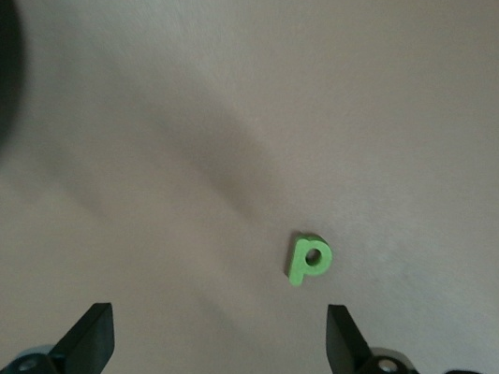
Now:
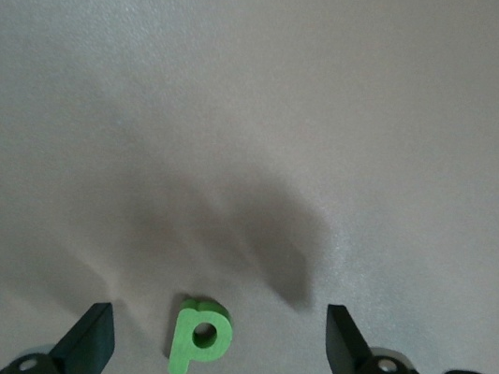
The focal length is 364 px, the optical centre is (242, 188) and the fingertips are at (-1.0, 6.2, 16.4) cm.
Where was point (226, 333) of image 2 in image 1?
[327, 255]
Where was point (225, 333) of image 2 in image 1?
[327, 255]
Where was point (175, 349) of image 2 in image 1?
[294, 266]
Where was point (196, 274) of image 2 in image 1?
[304, 218]
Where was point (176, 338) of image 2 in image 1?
[295, 259]
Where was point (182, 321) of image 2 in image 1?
[298, 247]
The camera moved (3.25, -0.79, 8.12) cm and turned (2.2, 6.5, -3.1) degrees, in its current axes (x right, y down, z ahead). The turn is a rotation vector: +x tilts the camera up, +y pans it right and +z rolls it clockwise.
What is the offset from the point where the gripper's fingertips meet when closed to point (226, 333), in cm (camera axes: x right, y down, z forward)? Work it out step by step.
In image 1: (327, 255)
Lens distortion: small
Without the rotation = (327, 255) rotated by (-2.2, -6.5, 3.1) degrees = (281, 271)
Parallax in y = 271 − 333 = -62 px
Pixels from centre = 271 − 188 = 83 px
Depth = (focal length × move down − pixels from centre × move ahead) ÷ parallax = (364 × (-0.79) − 83 × 8.12) ÷ (-62) = (-287.56 − 673.96) ÷ (-62) = -961.52 ÷ (-62) = 15.5 cm
Right of the camera = (x − centre x) × depth ÷ focal length = (226 − 242) × 15.5 ÷ 364 = -0.7 cm
Down from the camera = (y − centre y) × depth ÷ focal length = (333 − 188) × 15.5 ÷ 364 = 6.2 cm
Offset = (right, down, depth) − fingertips = (-0.7, 6.2, 15.5) − (-1.0, 6.2, 16.4) = (0.3, 0.0, -0.9) cm
Between the fingers? yes
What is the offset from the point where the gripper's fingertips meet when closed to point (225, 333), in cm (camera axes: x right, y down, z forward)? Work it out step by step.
In image 1: (327, 255)
Lens distortion: small
Without the rotation = (327, 255) rotated by (-2.2, -6.5, 3.1) degrees = (281, 271)
Parallax in y = 271 − 333 = -62 px
Pixels from centre = 271 − 188 = 83 px
Depth = (focal length × move down − pixels from centre × move ahead) ÷ parallax = (364 × (-0.79) − 83 × 8.12) ÷ (-62) = (-287.56 − 673.96) ÷ (-62) = -961.52 ÷ (-62) = 15.5 cm
Right of the camera = (x − centre x) × depth ÷ focal length = (225 − 242) × 15.5 ÷ 364 = -0.7 cm
Down from the camera = (y − centre y) × depth ÷ focal length = (333 − 188) × 15.5 ÷ 364 = 6.2 cm
Offset = (right, down, depth) − fingertips = (-0.7, 6.2, 15.5) − (-1.0, 6.2, 16.4) = (0.3, 0.0, -0.9) cm
Between the fingers? yes
